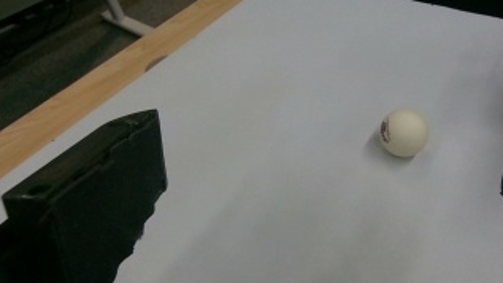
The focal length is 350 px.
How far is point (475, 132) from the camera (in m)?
0.31
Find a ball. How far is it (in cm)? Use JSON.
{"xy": [403, 132], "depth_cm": 27.3}
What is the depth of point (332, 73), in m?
0.38
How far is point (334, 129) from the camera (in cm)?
32.5
